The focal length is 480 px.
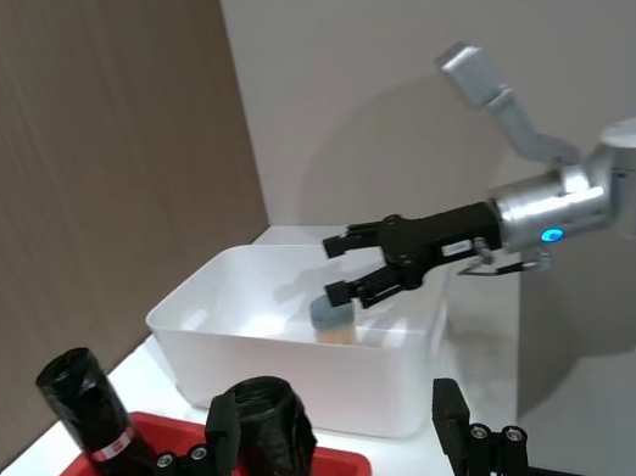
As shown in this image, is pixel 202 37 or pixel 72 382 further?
pixel 202 37

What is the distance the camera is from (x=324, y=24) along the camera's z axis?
0.796m

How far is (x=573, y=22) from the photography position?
2.246ft

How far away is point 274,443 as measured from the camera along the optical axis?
11.16 inches

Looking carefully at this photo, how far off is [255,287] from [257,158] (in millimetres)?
373

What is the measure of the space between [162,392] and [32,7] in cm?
45.8

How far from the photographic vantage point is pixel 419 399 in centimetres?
43.8

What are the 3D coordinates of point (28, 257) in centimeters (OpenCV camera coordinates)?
(-31.7, 2.1, 51.9)

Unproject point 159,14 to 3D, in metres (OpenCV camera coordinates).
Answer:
(-0.233, -0.329, 0.704)

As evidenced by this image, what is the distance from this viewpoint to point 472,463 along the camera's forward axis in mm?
148

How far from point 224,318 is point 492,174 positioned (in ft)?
1.653

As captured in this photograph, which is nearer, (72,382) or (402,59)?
(72,382)

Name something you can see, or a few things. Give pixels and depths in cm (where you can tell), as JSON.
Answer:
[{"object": "white box", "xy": [288, 376]}, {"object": "jar", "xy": [330, 319], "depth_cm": 51.4}]

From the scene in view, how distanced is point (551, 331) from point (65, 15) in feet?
3.045

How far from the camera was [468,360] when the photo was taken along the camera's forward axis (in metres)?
0.541

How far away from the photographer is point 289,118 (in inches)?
35.10

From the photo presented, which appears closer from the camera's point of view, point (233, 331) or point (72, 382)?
point (72, 382)

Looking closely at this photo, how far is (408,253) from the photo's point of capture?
1.235ft
